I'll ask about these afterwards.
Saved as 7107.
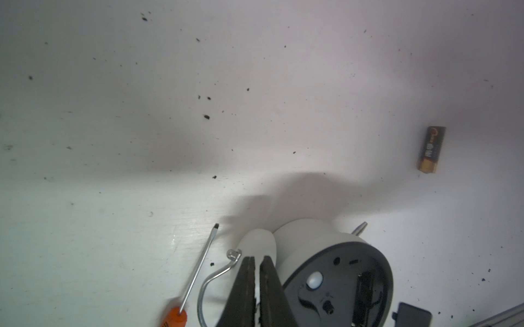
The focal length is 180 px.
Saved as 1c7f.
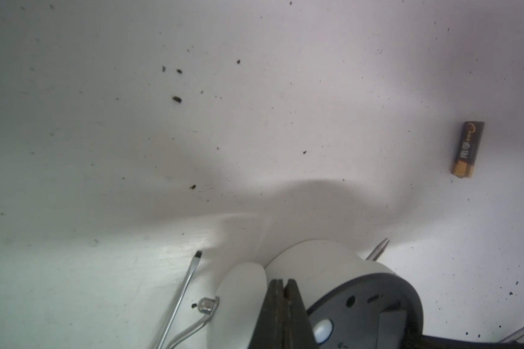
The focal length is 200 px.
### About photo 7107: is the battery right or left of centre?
right

